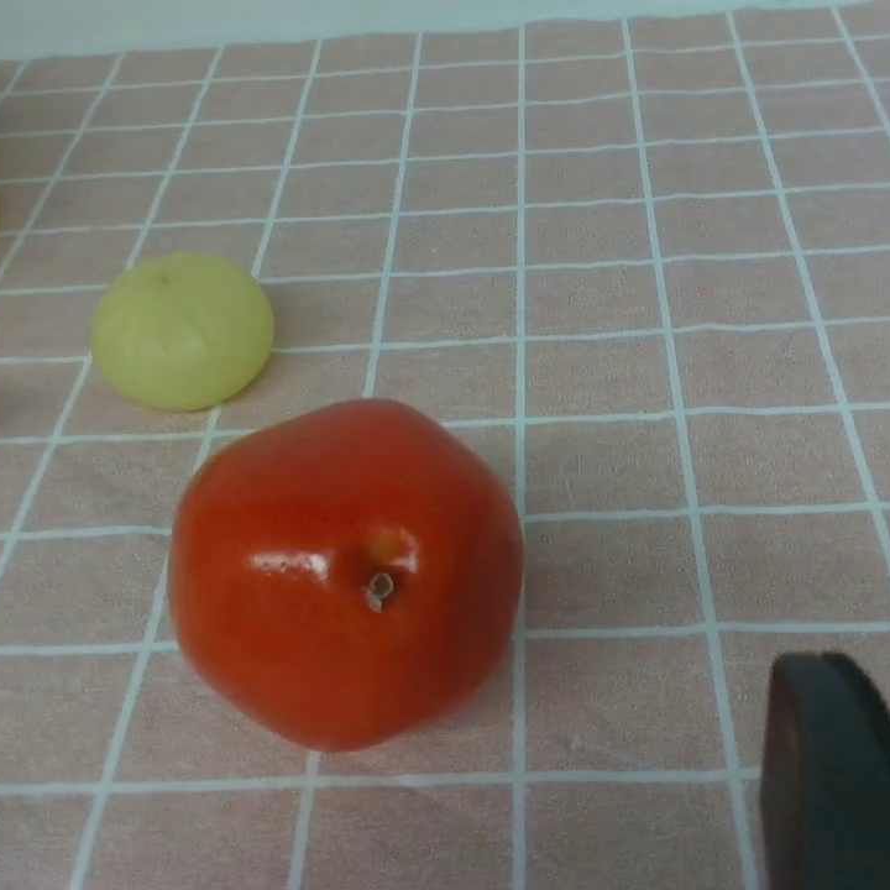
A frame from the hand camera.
Prompt: need width of the large red fruit
Reply in plain English.
Response: Approximately 77 millimeters.

Prompt: Camera-to-large red fruit range? Reply in plain English.
Response: Maybe 217 millimeters.

